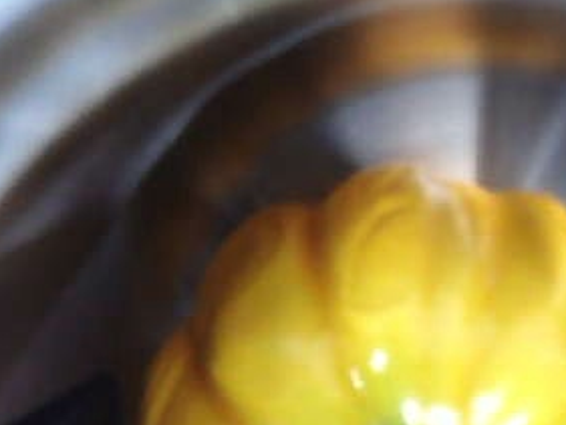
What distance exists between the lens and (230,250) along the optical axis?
0.113 metres

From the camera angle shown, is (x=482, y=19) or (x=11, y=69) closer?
(x=11, y=69)

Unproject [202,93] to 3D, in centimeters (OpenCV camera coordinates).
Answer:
(-1.2, -1.8, 13.7)

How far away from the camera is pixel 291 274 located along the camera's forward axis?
0.105 meters

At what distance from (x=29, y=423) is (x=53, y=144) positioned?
1.43 inches

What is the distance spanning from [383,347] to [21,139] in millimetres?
54

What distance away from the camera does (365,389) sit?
0.329 feet

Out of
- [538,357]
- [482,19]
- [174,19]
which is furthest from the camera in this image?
[482,19]

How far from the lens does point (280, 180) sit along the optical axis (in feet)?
0.506

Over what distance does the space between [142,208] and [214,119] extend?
1.8 centimetres

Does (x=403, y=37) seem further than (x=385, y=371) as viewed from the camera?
Yes

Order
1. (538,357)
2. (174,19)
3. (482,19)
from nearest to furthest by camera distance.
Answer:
(538,357) → (174,19) → (482,19)

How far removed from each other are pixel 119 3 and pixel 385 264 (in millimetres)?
48

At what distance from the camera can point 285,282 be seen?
105 mm

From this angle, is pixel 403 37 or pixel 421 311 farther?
pixel 403 37

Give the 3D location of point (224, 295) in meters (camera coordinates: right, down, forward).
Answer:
(-0.007, 0.010, 0.108)

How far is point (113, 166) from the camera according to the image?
0.137m

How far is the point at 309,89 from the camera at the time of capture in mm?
147

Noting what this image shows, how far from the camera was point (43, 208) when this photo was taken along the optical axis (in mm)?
130

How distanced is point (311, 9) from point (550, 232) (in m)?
0.050

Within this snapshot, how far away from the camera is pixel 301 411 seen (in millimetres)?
102

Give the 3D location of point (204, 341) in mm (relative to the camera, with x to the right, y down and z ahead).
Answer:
(-9, 15, 108)
